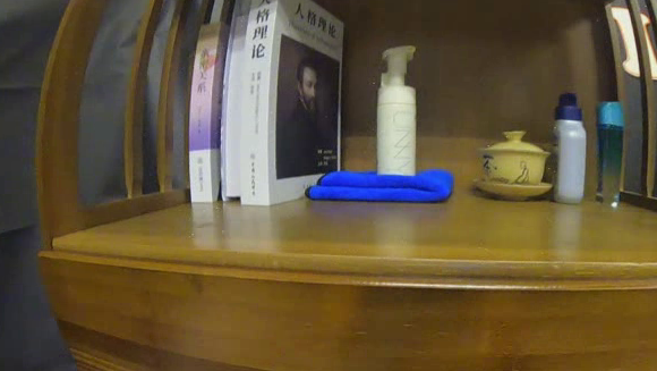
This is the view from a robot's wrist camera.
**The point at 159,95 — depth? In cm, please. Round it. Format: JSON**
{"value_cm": 36}

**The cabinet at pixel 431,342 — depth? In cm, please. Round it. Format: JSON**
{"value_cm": 14}

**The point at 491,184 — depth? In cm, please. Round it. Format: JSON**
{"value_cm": 36}

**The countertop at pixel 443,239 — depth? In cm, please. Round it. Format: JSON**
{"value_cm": 19}

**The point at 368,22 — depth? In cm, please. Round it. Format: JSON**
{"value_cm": 51}

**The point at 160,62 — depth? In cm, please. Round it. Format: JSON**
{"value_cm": 35}

